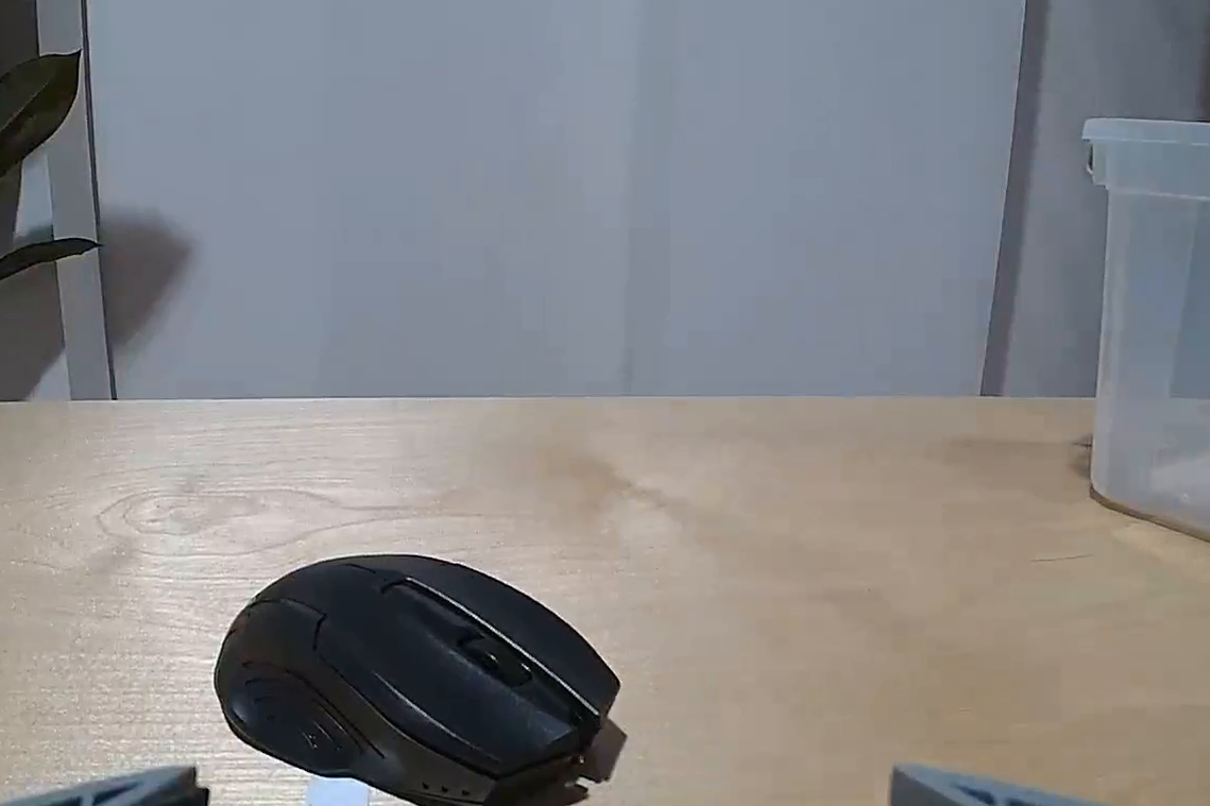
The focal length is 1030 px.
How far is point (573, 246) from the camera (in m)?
1.544
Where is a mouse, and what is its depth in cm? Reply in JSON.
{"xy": [416, 684], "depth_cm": 23.5}
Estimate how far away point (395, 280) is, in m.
1.530
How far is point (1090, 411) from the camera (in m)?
0.601
